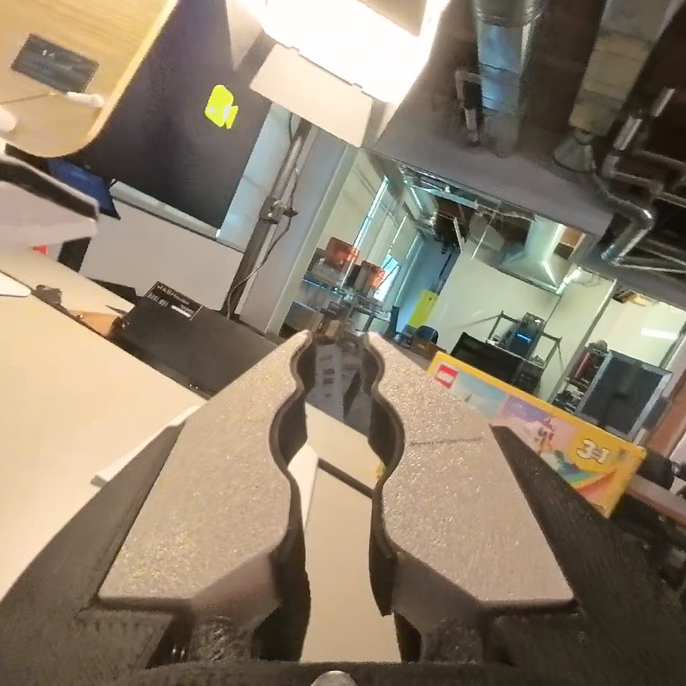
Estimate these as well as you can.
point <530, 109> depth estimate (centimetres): 456
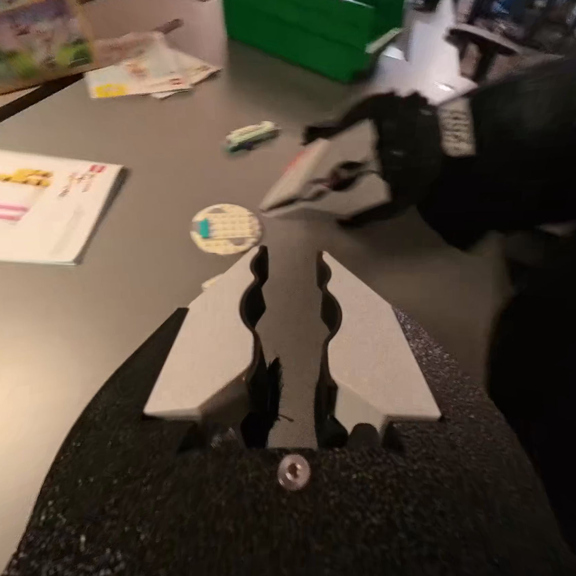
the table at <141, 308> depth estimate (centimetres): 22
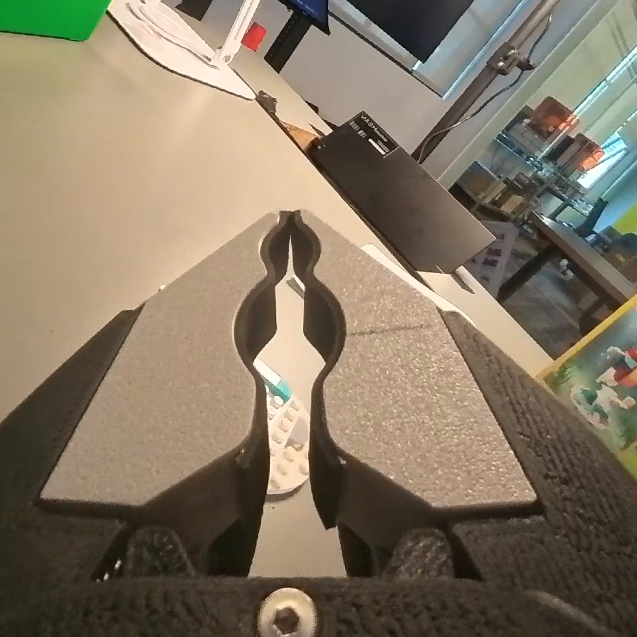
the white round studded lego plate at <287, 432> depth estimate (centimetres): 22
